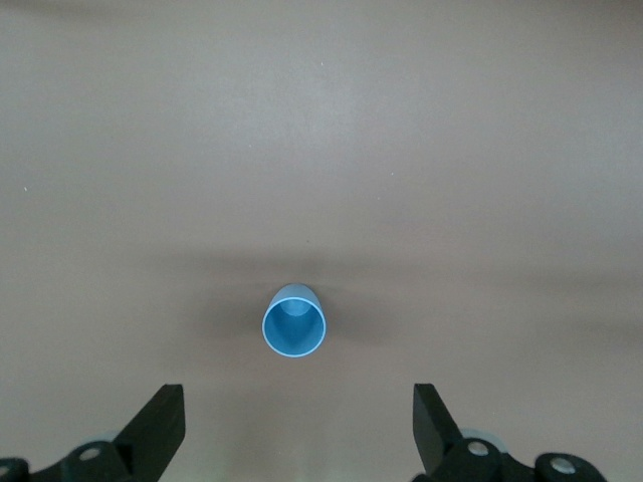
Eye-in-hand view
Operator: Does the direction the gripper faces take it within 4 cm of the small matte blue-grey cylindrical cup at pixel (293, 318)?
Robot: No.
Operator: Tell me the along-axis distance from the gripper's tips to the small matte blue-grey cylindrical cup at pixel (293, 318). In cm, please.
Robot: The small matte blue-grey cylindrical cup at pixel (293, 318): 40.3 cm.
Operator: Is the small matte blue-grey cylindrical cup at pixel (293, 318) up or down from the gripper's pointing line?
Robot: In the gripper's own frame, pointing straight at the small matte blue-grey cylindrical cup at pixel (293, 318) requires the gripper to move down.
